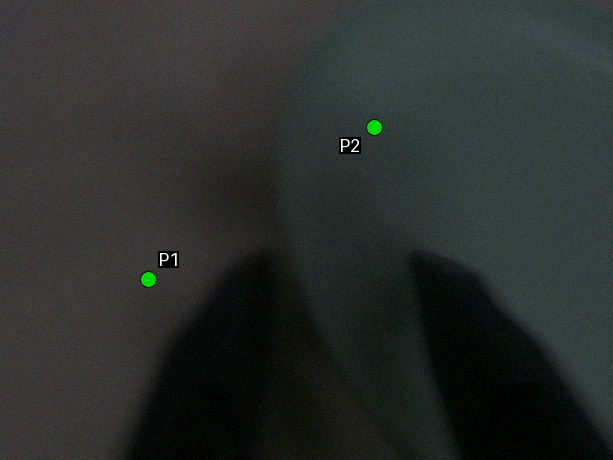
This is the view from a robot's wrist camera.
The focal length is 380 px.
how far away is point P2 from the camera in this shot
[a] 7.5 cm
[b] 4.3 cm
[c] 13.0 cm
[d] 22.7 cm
[c]

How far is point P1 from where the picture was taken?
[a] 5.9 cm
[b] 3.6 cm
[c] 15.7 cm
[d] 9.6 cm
[d]

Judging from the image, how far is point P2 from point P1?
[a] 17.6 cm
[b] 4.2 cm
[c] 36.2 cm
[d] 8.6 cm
[d]

